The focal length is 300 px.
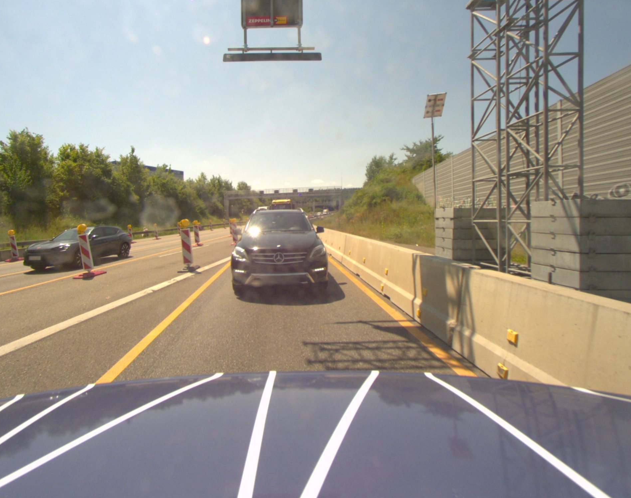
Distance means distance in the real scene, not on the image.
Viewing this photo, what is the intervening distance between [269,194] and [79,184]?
3953cm

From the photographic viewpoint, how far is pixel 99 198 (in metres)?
33.6

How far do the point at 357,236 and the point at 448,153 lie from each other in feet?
107

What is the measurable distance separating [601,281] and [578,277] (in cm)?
25

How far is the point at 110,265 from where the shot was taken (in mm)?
11230

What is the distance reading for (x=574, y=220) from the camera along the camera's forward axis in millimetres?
4481

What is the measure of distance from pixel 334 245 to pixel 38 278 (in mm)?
9956

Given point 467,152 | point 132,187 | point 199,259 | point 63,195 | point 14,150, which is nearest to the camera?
point 199,259

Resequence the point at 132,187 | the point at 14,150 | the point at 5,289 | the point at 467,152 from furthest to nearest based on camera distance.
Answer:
the point at 132,187
the point at 14,150
the point at 467,152
the point at 5,289

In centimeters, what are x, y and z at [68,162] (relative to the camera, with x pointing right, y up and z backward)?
(-2893, 996, -3082)

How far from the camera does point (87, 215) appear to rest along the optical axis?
30252 millimetres

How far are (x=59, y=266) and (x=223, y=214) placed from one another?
64.4 meters

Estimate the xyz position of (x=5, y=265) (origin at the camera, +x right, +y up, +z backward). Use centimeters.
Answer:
(-1450, -83, -1232)

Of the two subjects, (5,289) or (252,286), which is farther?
(5,289)

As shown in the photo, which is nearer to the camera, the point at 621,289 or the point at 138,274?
the point at 621,289

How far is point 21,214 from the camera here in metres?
23.9

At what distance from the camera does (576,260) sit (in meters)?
4.50

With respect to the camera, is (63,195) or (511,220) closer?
(511,220)

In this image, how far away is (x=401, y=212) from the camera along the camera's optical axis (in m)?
29.7

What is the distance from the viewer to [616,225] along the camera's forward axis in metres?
4.45

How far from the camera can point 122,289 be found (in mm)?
7027

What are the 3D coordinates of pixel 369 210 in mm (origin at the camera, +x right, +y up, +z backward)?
(5418, 4119, -32580)

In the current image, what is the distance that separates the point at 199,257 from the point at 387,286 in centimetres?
948
